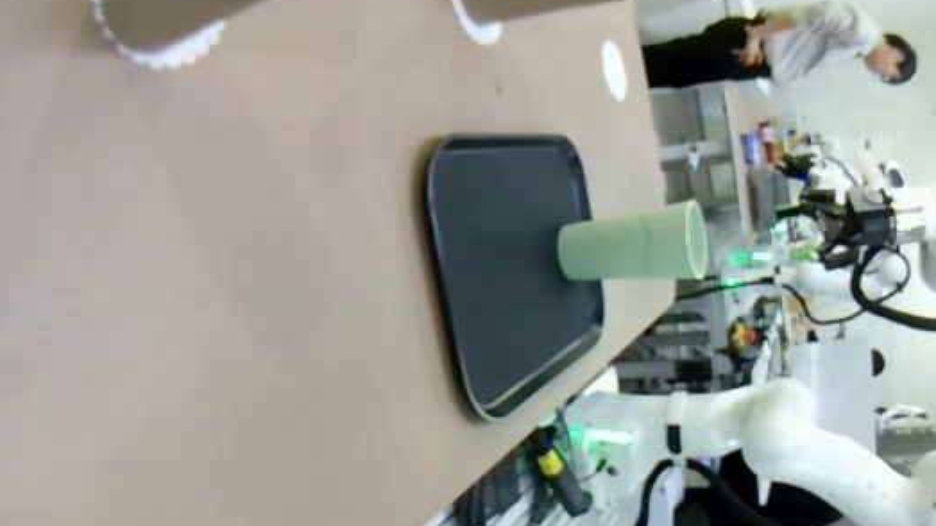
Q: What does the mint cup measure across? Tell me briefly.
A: Best guess: 71 mm.
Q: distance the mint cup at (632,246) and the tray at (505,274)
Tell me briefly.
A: Looks like 148 mm.
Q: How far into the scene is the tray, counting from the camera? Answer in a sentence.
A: It's roughly 645 mm from the lens.
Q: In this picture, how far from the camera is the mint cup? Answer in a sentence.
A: The mint cup sits about 699 mm away.
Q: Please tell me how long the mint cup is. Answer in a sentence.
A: I'd guess 174 mm.
